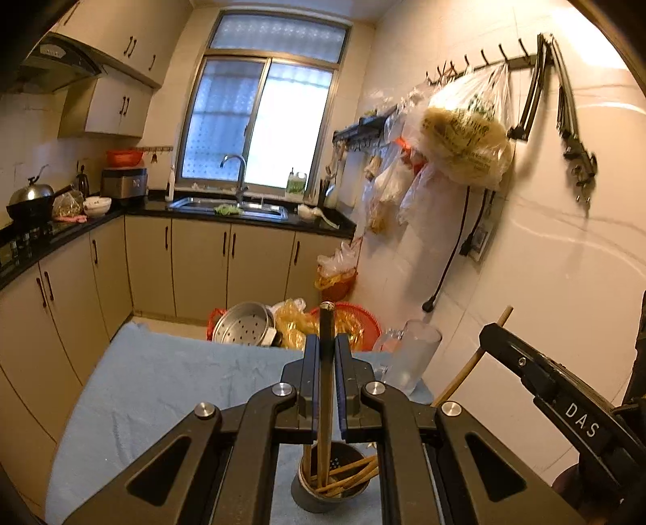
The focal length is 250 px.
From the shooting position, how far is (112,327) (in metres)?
1.095

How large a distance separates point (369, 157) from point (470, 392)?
1.238m

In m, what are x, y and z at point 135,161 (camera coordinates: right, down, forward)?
(-1.356, -0.839, 1.263)

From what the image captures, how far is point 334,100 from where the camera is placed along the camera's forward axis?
5.178 feet

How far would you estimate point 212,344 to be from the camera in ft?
1.578

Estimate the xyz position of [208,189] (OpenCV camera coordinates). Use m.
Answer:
(-0.879, -0.676, 1.677)

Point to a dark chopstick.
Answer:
(325,364)

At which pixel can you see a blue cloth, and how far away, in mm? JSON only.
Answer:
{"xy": [162, 388], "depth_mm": 337}

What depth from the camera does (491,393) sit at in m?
0.424

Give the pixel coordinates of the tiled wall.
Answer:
(565, 263)

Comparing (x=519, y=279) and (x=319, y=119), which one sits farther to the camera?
(x=319, y=119)

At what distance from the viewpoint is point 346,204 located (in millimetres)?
1553

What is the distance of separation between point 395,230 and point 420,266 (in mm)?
244

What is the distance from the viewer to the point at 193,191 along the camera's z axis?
1.624m

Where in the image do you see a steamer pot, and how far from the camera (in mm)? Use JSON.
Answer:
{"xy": [242, 327], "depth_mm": 866}

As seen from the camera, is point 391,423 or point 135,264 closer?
point 391,423

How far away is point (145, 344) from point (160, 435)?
221mm

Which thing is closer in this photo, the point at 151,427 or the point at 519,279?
the point at 151,427

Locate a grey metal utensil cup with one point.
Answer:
(335,493)

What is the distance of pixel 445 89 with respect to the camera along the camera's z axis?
397 mm

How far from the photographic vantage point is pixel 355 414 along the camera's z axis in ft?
0.230

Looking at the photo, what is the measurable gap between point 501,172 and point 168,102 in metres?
2.140
